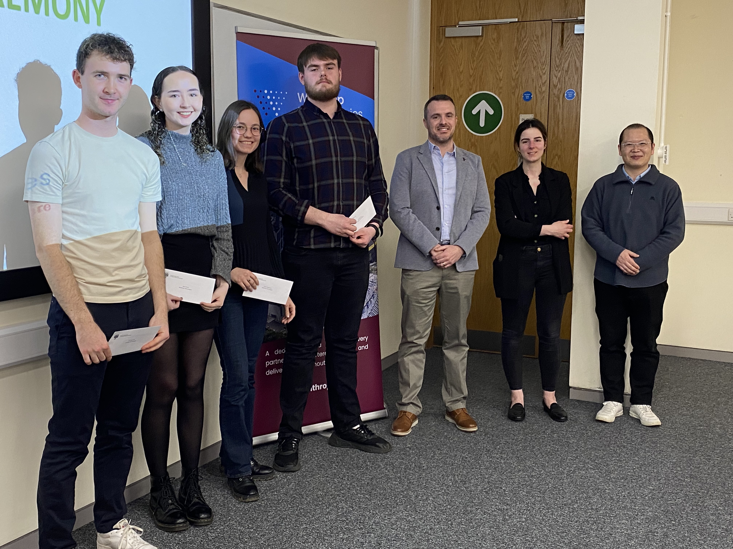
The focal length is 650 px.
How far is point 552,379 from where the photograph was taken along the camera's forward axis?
355 cm

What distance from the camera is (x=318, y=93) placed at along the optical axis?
280 centimetres

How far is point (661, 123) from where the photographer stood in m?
3.81

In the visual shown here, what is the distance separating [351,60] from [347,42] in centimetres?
10

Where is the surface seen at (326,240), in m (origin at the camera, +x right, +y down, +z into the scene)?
(-0.17, -0.15, 2.83)

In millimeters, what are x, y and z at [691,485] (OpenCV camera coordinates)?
(1364, 887, 2721)

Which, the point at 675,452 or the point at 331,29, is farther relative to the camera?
the point at 331,29

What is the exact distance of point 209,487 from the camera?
268 cm

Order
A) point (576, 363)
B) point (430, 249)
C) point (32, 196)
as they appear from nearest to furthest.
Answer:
point (32, 196) < point (430, 249) < point (576, 363)

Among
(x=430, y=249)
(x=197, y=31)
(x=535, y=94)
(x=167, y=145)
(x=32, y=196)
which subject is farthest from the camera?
(x=535, y=94)

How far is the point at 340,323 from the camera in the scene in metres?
3.00

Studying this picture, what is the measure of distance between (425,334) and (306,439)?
0.80 m

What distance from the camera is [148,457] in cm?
234

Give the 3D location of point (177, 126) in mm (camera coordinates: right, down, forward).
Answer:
(-652, -511, 2229)

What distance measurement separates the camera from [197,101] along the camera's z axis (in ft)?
7.29

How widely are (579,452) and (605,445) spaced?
182 mm

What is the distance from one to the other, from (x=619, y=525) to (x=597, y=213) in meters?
1.70

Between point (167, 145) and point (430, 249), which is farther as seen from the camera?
point (430, 249)

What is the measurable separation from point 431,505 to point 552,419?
121 centimetres

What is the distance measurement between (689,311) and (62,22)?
14.5 feet

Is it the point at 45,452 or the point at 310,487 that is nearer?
the point at 45,452

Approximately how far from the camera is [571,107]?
4.57 m

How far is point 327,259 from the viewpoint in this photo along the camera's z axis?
2.86m
